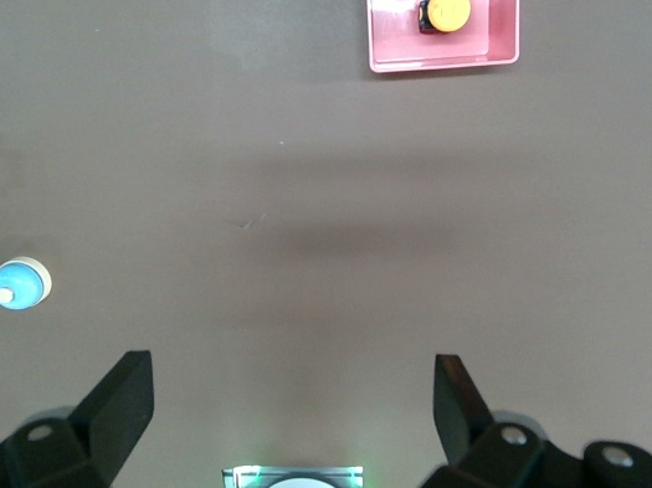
how far left right up down to get on the yellow button
Answer in centimeters. Leave out the unit. Use signs: + is right and up.
(12.3, 19.9)
How far does the arm still need to advance before the fingertips are even with the yellow button? Answer in centimeters. Leave out the unit.
29.9
